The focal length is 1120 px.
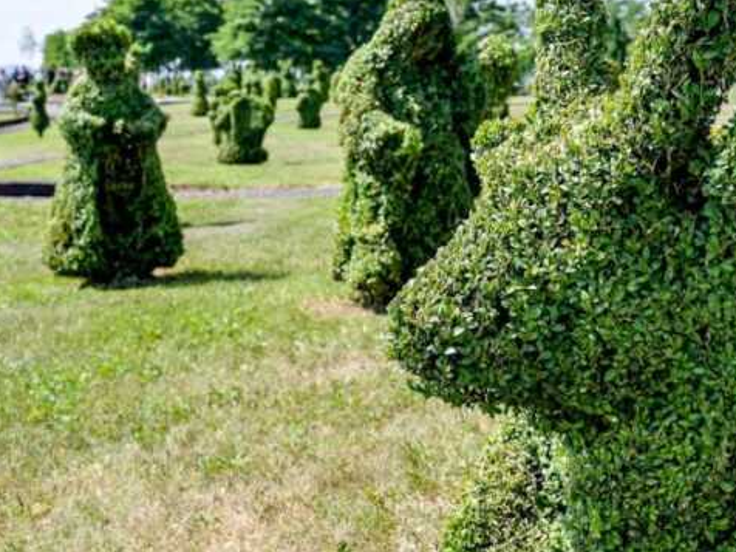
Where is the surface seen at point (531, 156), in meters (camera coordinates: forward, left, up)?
(4.06, -0.60, 0.44)

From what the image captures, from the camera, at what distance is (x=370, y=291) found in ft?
35.9

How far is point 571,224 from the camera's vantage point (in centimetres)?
390

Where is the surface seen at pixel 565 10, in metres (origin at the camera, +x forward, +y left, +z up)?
(4.59, -0.82, 1.10)

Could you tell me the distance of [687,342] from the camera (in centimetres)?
392

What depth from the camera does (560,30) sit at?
4.60 meters

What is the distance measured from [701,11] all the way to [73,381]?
653cm

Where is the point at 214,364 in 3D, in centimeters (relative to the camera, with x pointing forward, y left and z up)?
(933, 128, -73)

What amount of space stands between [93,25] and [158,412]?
227 inches

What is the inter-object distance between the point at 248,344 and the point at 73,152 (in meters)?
4.03

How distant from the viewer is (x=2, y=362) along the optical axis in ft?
31.4

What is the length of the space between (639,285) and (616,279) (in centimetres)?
8

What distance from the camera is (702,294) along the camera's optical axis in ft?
12.8

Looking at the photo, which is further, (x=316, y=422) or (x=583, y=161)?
(x=316, y=422)

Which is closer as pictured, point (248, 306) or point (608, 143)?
point (608, 143)

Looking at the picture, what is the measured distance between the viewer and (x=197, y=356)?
9574 millimetres

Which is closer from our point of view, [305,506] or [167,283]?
[305,506]

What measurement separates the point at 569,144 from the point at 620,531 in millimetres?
1453

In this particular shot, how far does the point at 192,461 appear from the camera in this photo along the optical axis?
7.21m

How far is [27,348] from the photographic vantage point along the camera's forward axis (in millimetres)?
10017

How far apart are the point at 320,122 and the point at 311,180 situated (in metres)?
16.3

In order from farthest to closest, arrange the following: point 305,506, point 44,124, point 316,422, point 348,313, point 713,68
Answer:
point 44,124, point 348,313, point 316,422, point 305,506, point 713,68

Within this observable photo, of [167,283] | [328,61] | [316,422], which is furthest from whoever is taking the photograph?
[328,61]
